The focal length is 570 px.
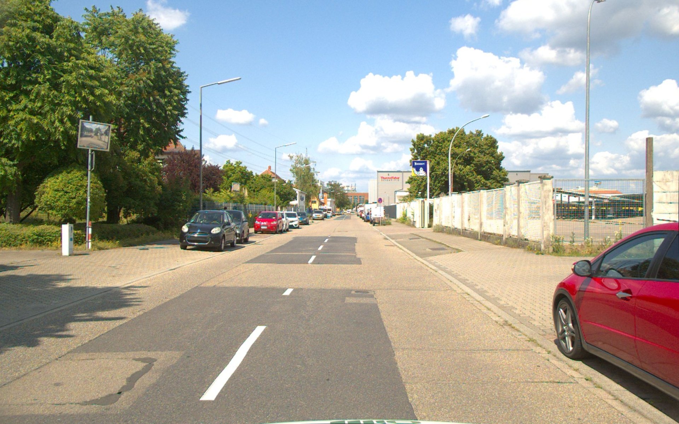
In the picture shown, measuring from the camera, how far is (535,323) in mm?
7839

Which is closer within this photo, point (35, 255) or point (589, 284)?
point (589, 284)

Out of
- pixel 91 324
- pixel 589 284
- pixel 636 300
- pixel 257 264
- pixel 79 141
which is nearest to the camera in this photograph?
pixel 636 300

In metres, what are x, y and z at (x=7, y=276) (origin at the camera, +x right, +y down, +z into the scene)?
(-7.38, 1.42, 12.48)

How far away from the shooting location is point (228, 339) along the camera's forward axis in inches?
267

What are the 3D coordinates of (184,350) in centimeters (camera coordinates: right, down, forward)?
(-175, 148, 623)

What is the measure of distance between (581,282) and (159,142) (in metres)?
26.9

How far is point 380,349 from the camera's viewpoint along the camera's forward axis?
639cm

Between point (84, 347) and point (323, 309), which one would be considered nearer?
point (84, 347)

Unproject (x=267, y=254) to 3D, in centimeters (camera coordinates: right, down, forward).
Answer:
(-268, 151, 1969)

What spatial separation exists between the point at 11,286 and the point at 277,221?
28.0 meters

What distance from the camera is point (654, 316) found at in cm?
446

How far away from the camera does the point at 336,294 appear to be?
34.1ft

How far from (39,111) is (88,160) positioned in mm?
3863

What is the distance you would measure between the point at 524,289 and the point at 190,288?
644cm

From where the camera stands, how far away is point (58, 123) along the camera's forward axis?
20205mm

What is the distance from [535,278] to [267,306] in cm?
597

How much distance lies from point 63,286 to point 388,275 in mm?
6976

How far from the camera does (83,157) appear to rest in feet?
70.4

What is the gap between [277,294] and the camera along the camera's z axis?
10.4 metres

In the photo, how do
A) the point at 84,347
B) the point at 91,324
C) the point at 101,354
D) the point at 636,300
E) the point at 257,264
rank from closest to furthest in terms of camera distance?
the point at 636,300 < the point at 101,354 < the point at 84,347 < the point at 91,324 < the point at 257,264

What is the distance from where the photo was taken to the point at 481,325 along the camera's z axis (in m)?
7.66
